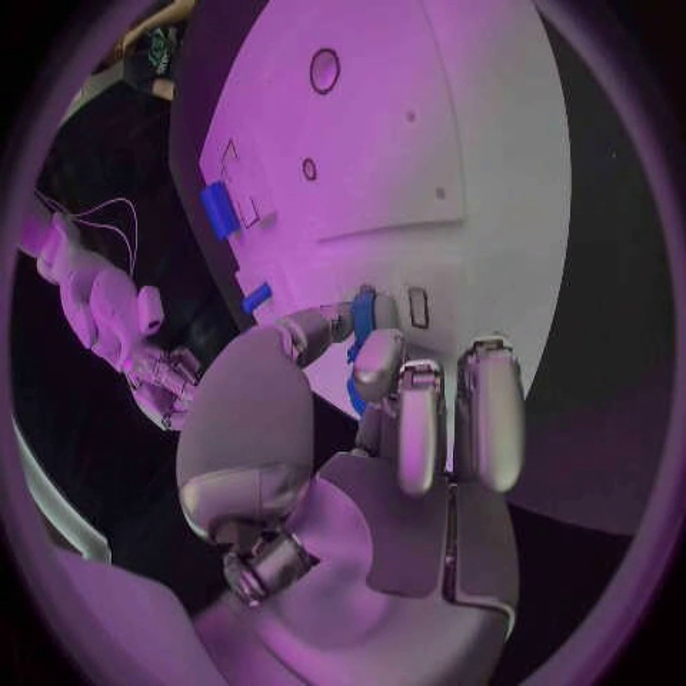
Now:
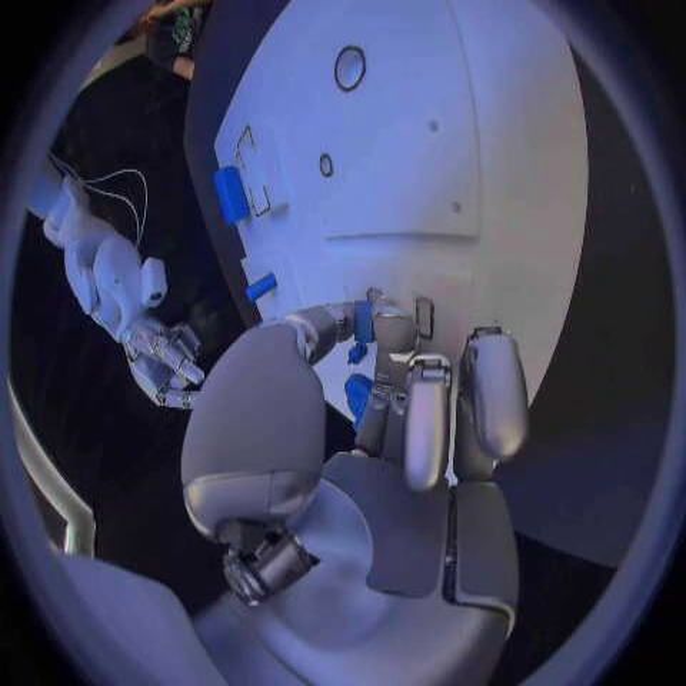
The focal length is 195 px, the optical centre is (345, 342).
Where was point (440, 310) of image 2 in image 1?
[434, 298]
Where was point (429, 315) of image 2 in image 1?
[423, 304]
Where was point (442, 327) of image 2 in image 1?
[436, 315]
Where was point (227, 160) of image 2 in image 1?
[214, 176]
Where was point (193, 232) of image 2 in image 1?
[186, 251]
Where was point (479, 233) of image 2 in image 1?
[465, 216]
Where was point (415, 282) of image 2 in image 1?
[406, 273]
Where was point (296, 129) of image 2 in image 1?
[278, 137]
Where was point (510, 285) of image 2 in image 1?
[501, 264]
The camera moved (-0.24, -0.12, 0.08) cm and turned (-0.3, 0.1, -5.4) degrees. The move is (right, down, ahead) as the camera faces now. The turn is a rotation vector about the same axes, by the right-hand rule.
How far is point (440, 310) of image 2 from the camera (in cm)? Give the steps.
In image 1: (434, 298)
Lens distortion: too large to triangulate
Estimated depth ≈ 10.5 cm
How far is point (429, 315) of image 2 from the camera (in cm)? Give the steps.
In image 1: (423, 304)
Lens distortion: small
With the camera's turn undone = (423, 304) rotated by (0.3, -0.1, 5.4) degrees = (426, 310)
Parallax in y = 310 - 315 = -5 px, too small to triangulate
Estimated depth ≈ 11.1 cm
